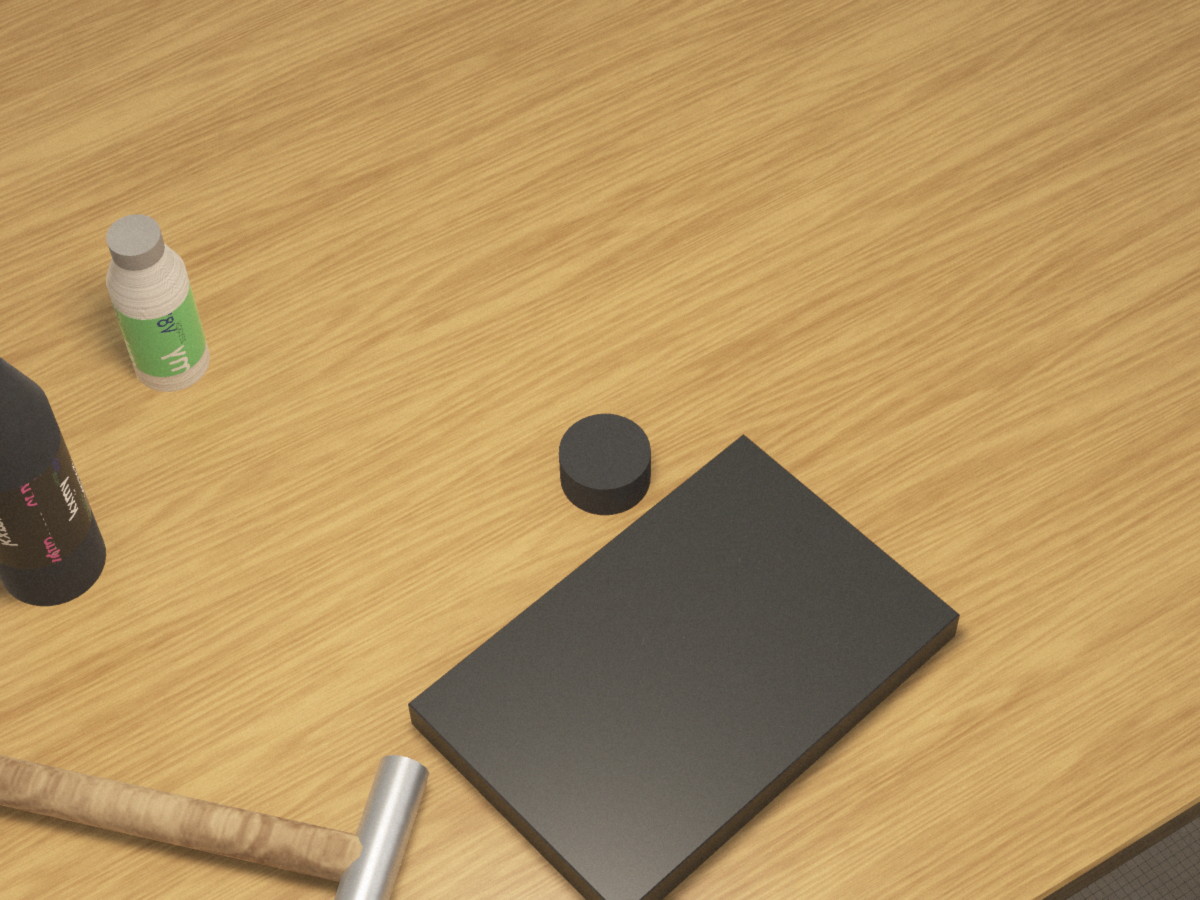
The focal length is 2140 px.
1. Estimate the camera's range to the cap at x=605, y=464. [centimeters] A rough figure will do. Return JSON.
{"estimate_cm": 120}
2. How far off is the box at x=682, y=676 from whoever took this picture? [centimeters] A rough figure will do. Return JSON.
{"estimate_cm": 113}
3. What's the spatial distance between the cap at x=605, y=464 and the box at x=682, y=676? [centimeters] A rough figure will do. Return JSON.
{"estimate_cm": 14}
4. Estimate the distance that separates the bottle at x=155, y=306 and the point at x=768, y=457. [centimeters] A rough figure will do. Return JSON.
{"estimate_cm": 36}
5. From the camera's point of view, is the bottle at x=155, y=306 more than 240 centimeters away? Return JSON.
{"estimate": false}
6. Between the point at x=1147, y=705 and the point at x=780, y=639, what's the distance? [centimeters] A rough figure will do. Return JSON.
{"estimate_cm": 20}
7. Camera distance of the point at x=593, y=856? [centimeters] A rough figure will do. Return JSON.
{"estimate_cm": 107}
